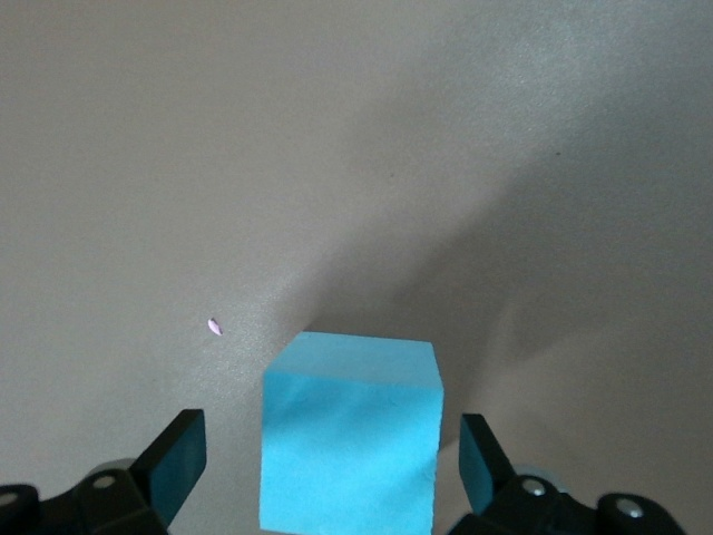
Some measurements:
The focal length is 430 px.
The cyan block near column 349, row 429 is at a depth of 14 cm.
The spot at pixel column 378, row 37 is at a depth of 19 cm.
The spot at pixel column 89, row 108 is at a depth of 20 cm.
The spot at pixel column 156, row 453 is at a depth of 12 cm.
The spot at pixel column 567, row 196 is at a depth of 19 cm.
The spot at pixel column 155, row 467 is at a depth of 12 cm.
